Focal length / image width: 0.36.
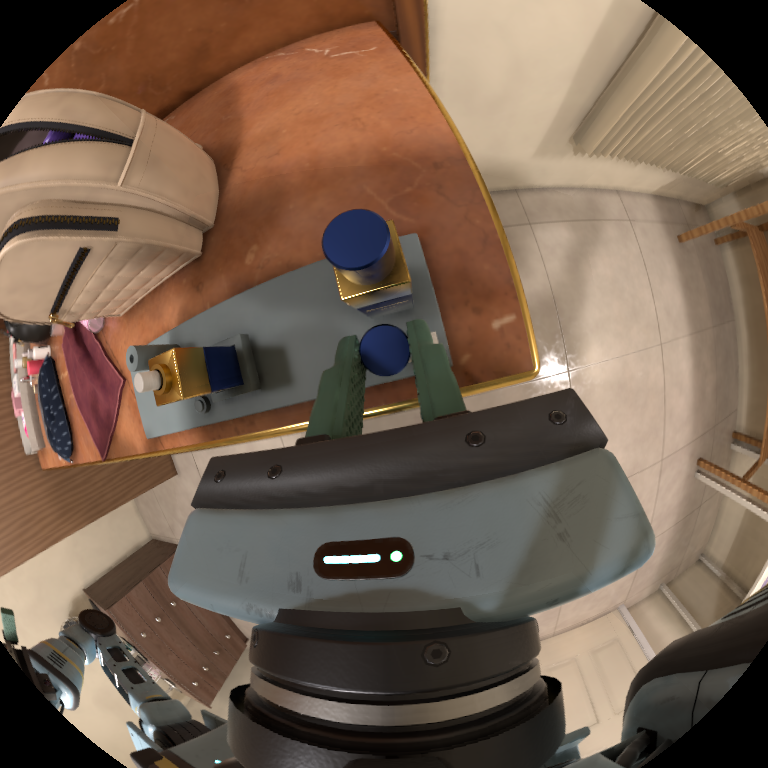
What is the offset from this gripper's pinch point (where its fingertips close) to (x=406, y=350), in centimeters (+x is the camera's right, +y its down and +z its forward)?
(1.0, 0.6, -1.2)

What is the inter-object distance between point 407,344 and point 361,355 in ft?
0.079

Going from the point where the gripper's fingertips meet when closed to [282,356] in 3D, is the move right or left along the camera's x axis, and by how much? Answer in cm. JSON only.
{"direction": "left", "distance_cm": 8.5}

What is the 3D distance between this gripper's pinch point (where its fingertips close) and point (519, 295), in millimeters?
131

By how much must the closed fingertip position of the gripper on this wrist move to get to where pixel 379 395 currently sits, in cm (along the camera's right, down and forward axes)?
(-0.4, 3.2, 7.6)

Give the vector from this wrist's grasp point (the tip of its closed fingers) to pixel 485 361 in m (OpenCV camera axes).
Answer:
(0.080, 0.004, 0.061)

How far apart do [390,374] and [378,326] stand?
0.99 inches

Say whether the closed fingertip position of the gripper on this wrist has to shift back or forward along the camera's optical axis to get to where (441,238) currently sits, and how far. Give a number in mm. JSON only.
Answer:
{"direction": "forward", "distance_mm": 53}

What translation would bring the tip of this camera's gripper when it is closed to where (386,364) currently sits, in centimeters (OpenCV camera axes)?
(0.0, 1.2, -1.0)

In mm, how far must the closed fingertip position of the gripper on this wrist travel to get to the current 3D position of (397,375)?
62

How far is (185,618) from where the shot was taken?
3.376ft

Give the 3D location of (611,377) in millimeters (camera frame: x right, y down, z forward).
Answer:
(954, -27, 894)

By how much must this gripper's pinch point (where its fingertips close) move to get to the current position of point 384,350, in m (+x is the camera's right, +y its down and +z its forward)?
(-0.001, 0.005, -0.011)

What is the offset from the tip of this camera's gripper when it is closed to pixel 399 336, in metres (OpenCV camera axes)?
(0.007, -0.002, -0.013)

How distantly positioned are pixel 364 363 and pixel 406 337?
2.5cm

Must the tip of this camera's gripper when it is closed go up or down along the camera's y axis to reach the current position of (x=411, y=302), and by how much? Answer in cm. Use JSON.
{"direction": "up", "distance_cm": 3.1}

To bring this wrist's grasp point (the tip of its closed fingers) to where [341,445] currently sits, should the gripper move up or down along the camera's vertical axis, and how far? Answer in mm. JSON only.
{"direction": "down", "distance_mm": 38}

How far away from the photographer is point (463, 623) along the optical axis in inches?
1.19

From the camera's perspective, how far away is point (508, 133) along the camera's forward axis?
50.6 centimetres

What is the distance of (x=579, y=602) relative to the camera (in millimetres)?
1040
